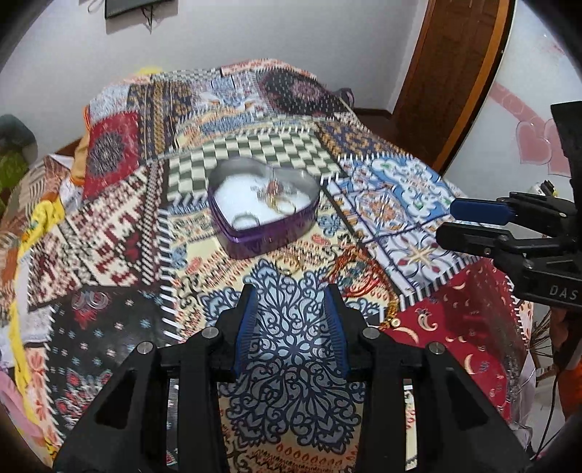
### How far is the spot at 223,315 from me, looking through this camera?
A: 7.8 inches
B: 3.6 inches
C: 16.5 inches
B

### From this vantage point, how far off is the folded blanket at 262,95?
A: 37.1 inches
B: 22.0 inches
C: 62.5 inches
B

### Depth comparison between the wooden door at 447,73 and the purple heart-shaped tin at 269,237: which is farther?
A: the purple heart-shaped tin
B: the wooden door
B

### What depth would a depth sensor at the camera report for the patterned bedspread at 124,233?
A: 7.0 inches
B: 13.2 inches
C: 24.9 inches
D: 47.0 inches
A

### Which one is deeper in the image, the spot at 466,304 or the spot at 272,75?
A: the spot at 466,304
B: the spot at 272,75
B

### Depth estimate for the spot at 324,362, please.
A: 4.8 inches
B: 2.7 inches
A

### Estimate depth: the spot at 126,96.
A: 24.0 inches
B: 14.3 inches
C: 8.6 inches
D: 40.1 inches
B

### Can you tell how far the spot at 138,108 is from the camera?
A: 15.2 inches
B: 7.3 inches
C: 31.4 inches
A

